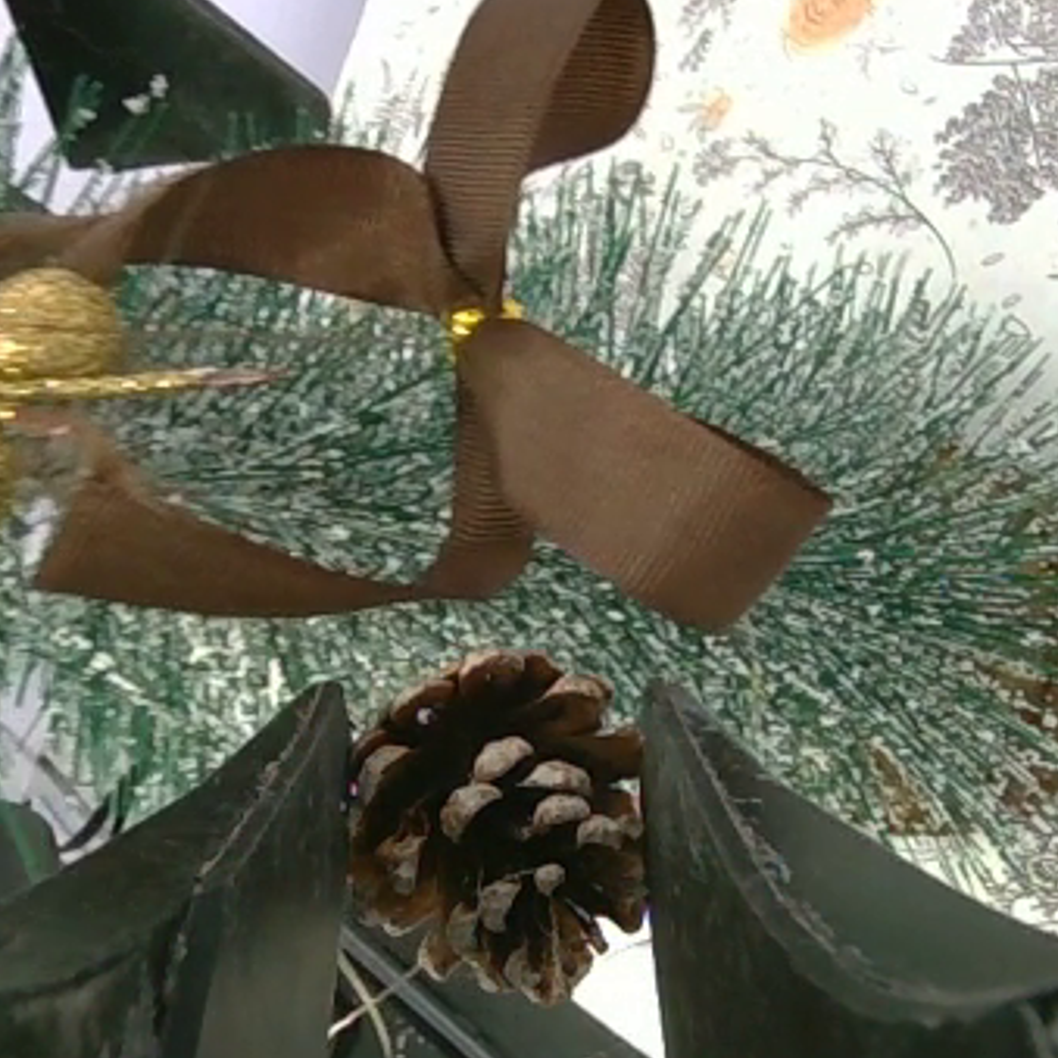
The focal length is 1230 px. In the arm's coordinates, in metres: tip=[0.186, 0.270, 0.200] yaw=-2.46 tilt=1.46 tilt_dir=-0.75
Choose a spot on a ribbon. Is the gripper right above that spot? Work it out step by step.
Ribbon: pixel (575, 457)
Spot straight below the gripper: (487, 721)
Offset right in the image ~ 0.028 m
Offset up in the image ~ 0.020 m
Image right, in the arm's axes = (cos(yaw), sin(yaw)) = (cos(-2.46), sin(-2.46)) = (-0.777, -0.630)
Image up, in the arm's axes = (-sin(yaw), cos(yaw)) = (0.630, -0.777)
Move = offset right * image right + offset up * image up = 0.028 * (-0.777, -0.630) + 0.020 * (0.630, -0.777) = (-0.009, -0.033) m
Goal = tip + move = (0.186, 0.270) + (-0.009, -0.033) = (0.177, 0.237) m
Distance to move = sqrt((-0.009)**2 + (-0.033)**2) = 0.034 m
Lined up (within 0.02 m)? 0.034 >= 0.02, so no
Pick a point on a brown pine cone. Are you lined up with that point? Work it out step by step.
Brown pine cone: pixel (494, 822)
Spot straight below the gripper: (487, 721)
Offset right in the image ~ 0.003 m
Offset up in the image ~ -0.014 m
Image right, in the arm's axes = (cos(yaw), sin(yaw)) = (cos(-2.46), sin(-2.46)) = (-0.777, -0.630)
Image up, in the arm's axes = (-sin(yaw), cos(yaw)) = (0.630, -0.777)
Move = offset right * image right + offset up * image up = 0.003 * (-0.777, -0.630) + (-0.014) * (0.630, -0.777) = (-0.011, 0.009) m
Goal = tip + move = (0.186, 0.270) + (-0.011, 0.009) = (0.175, 0.279) m
Distance to move = sqrt((-0.011)**2 + 0.009**2) = 0.014 m
Lined up (within 0.02 m)? 0.014 < 0.02, so yes
